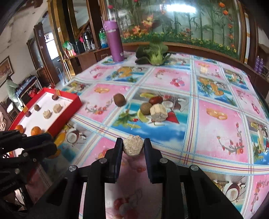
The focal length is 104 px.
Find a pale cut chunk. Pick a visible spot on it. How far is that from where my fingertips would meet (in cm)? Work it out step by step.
Where the fingertips would meet: pixel (134, 142), depth ≈ 12.9 cm
Pale cut chunk: pixel (133, 146), depth ≈ 11.3 cm
Forward = object depth − fingertip depth = 11.3 − 12.9 = -1.6 cm
Right of the fingertips ≈ -0.1 cm
Down from the fingertips ≈ 0.0 cm
Total distance = √(forward² + right² + down²) = √((-1.6)² + (-0.1)² + 0.0²) = 1.6 cm
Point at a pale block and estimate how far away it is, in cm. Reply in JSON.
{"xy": [158, 112], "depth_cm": 15.5}
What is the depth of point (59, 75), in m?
2.90
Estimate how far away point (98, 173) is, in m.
0.06
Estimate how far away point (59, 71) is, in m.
2.97
